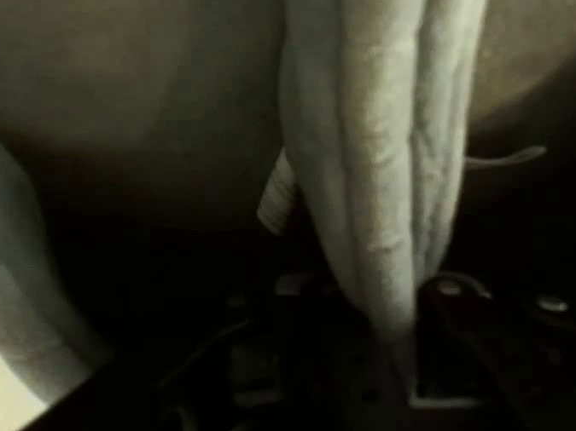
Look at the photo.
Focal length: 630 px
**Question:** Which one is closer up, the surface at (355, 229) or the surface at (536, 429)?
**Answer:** surface at (536, 429)

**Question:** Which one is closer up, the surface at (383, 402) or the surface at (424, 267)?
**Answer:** surface at (383, 402)

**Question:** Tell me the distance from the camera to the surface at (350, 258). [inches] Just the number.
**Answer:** 4.6

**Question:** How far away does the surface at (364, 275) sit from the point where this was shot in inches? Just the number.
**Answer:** 4.6

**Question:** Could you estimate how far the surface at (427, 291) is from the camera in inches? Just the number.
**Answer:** 5.1

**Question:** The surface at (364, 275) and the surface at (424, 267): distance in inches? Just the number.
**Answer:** 0.6

